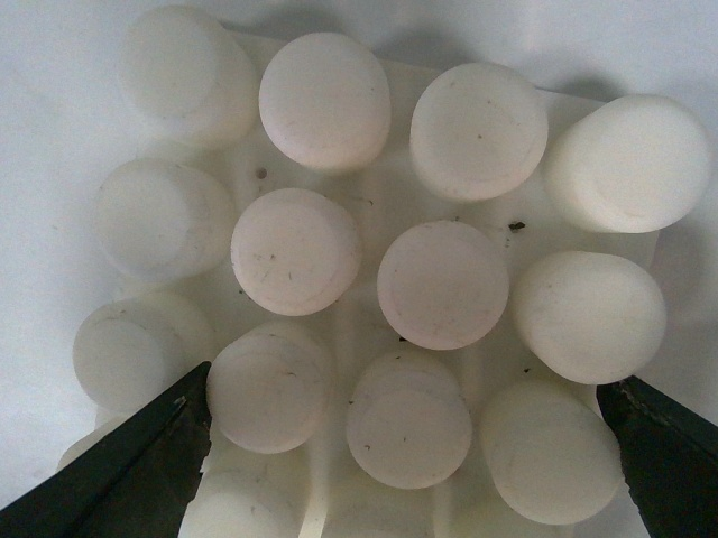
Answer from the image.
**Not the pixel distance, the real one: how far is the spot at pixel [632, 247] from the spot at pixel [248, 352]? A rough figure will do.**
Looks like 9 cm.

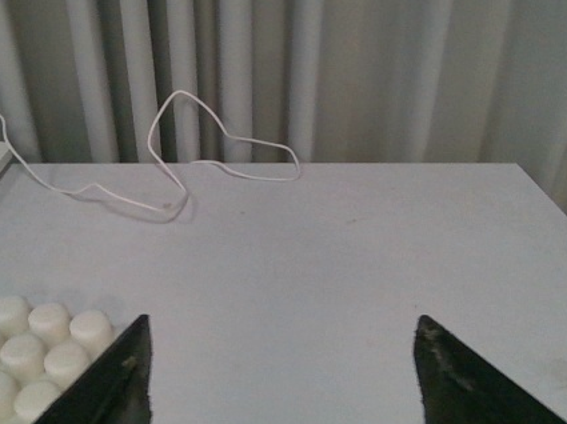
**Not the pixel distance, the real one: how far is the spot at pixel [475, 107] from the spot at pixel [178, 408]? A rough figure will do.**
Looks like 48 cm.

